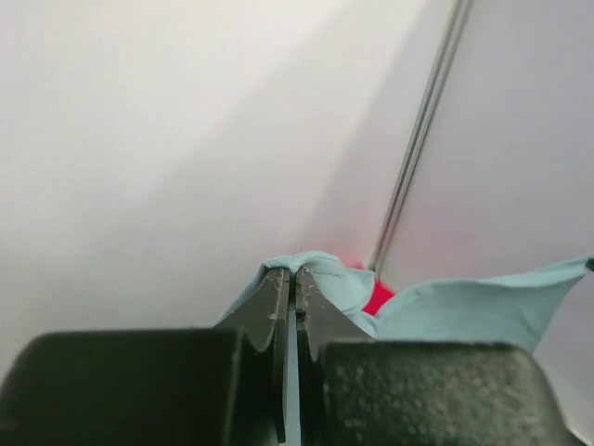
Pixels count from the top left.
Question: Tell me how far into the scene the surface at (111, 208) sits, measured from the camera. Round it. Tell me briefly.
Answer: 48 cm.

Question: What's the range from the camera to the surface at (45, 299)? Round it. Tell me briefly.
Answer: It's 49 cm away.

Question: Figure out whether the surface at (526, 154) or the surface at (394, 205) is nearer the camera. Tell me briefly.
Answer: The closer one is the surface at (526, 154).

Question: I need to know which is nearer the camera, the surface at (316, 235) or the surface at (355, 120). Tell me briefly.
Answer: The surface at (355, 120) is nearer the lens.

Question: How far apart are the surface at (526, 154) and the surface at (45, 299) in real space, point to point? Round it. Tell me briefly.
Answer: Best guess: 89 cm.

